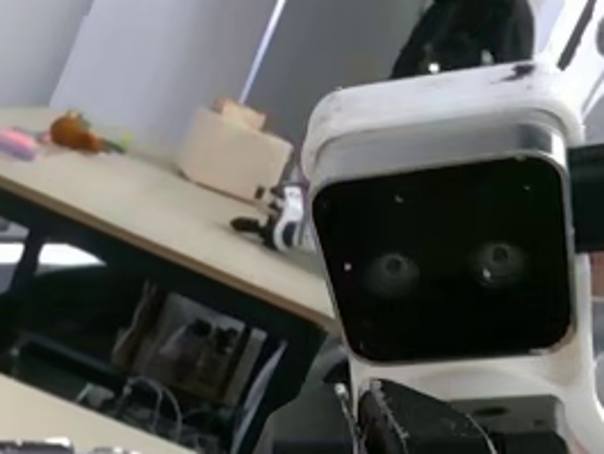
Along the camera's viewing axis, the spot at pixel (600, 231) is 148 mm out.
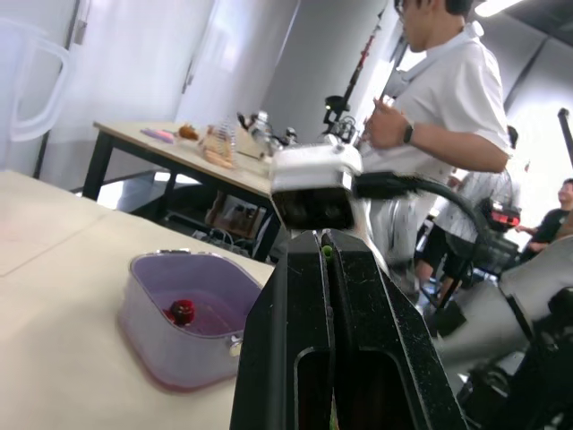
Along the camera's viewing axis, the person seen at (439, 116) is 934 mm out.
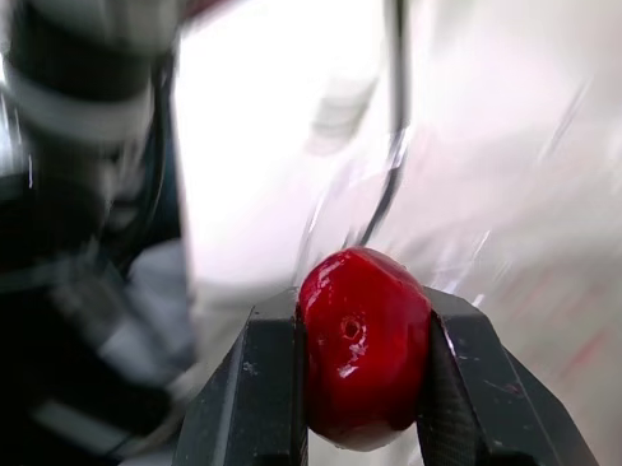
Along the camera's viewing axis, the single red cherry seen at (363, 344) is 72 mm out.
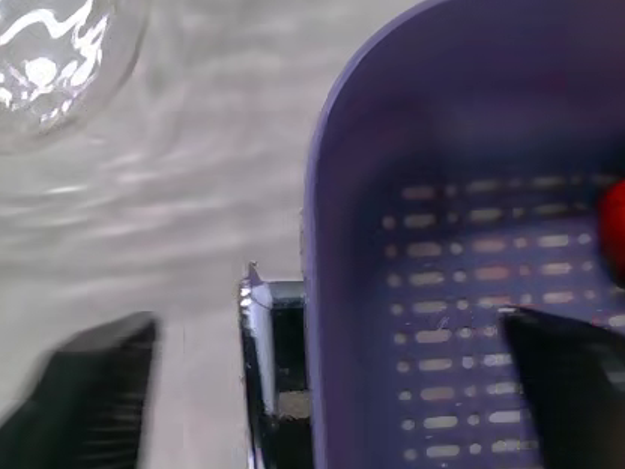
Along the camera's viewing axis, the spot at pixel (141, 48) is 161 mm out.
